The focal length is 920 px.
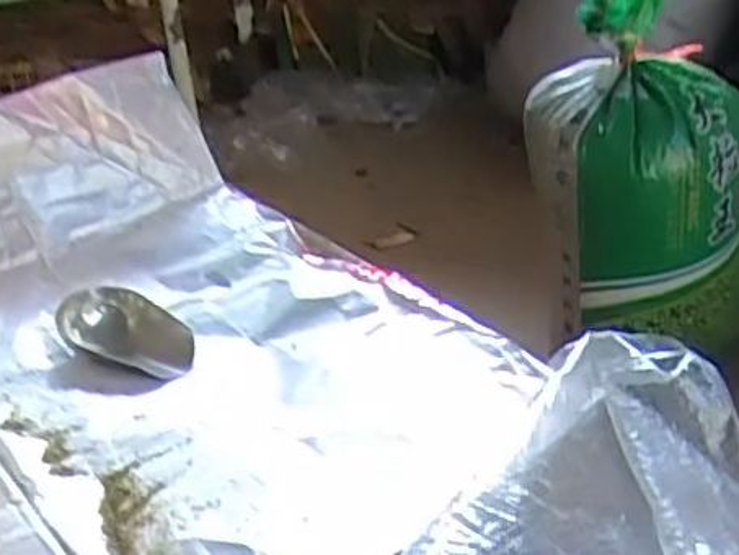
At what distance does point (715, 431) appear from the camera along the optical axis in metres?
0.808

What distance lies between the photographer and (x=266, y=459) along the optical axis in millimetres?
900

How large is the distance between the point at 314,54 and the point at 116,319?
5.858ft

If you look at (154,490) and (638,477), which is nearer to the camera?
(638,477)

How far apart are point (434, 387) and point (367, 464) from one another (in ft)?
0.439

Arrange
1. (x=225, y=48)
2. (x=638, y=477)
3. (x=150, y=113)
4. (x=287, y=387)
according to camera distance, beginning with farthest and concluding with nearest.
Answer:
(x=225, y=48)
(x=150, y=113)
(x=287, y=387)
(x=638, y=477)

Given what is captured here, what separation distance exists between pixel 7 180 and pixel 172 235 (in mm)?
237

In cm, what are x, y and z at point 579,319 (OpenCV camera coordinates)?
(29.4, 5.8, 128.2)

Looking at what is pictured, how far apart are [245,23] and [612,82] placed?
5.255 ft

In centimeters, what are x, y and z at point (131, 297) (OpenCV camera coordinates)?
(-28.7, 2.5, 112.3)

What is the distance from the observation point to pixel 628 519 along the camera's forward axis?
2.434 ft

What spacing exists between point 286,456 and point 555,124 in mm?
608

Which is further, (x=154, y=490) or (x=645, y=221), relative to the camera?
(x=645, y=221)

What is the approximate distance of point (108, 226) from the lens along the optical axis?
1361 millimetres

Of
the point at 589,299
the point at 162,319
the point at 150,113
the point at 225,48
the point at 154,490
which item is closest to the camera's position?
the point at 154,490

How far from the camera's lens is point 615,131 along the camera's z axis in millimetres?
1203

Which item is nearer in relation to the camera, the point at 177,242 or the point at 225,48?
the point at 177,242

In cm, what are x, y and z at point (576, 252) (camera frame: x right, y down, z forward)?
(27.6, -3.4, 122.0)

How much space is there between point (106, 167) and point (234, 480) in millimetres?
659

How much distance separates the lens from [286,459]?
0.892 metres

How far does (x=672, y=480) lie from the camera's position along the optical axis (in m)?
0.787

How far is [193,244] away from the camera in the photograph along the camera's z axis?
1307mm

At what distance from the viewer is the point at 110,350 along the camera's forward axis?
1.101m
